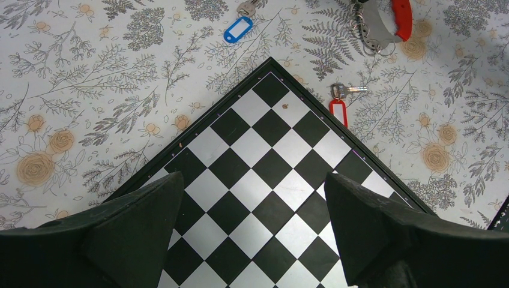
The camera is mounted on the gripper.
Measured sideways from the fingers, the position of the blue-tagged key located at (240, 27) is 19 mm left.
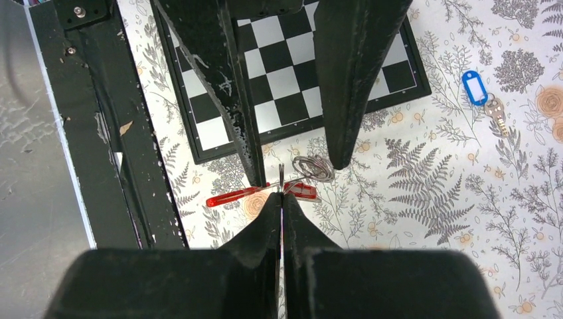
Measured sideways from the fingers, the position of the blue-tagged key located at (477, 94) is 257 mm right.
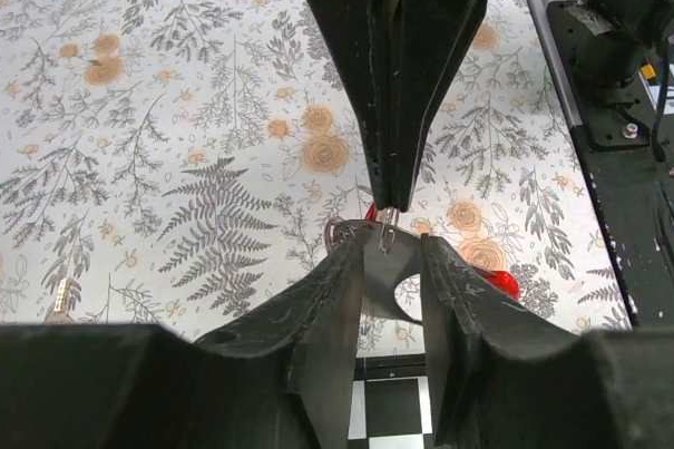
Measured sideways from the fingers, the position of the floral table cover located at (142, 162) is 236 mm left.
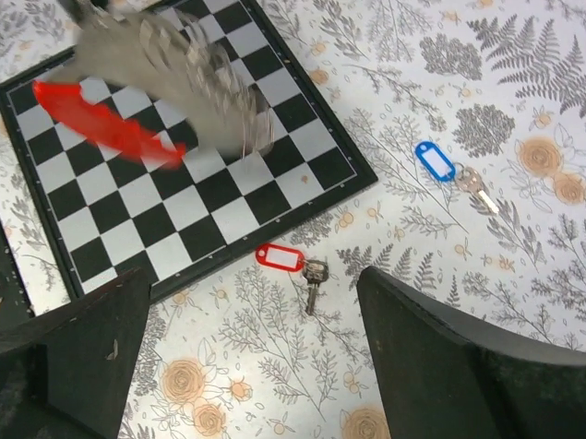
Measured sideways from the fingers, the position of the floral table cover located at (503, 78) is 263 mm right.
